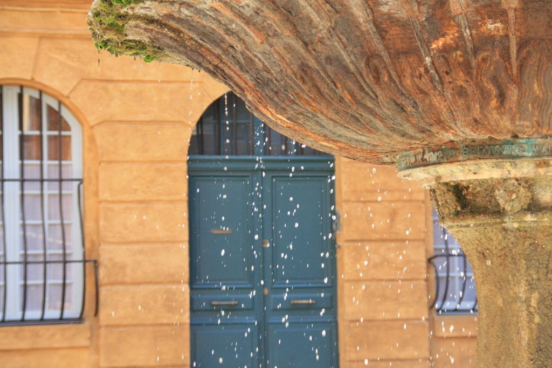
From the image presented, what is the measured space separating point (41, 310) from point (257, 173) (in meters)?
2.55

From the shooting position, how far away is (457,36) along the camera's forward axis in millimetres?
4950

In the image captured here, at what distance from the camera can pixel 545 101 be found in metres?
4.96

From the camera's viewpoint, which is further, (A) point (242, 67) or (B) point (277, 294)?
(B) point (277, 294)

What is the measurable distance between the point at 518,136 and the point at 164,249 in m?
9.53

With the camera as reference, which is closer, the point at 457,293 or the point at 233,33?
the point at 233,33

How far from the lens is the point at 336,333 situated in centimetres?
1554

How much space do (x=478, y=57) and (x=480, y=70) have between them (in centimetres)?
4

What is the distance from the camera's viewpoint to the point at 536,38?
4.90 meters

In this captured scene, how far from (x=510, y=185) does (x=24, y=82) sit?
9.28 m

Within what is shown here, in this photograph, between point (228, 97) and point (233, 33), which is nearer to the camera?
point (233, 33)

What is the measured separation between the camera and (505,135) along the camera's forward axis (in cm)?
521

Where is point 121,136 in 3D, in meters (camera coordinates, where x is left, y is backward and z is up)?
(1.48, -14.75, 0.45)

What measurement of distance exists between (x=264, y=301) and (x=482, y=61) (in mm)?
10610

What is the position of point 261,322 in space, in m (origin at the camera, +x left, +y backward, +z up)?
(0.14, -15.40, -1.38)

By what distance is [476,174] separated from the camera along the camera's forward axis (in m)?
6.08

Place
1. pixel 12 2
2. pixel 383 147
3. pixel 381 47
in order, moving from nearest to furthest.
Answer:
1. pixel 381 47
2. pixel 383 147
3. pixel 12 2

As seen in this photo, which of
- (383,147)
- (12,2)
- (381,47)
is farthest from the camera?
(12,2)

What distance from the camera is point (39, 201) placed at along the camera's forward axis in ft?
48.9

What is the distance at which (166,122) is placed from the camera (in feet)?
48.9

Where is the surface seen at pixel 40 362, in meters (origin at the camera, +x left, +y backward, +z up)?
(2.19, -14.33, -1.66)

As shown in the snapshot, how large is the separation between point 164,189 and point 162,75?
1.14m

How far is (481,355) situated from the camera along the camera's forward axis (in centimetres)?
641
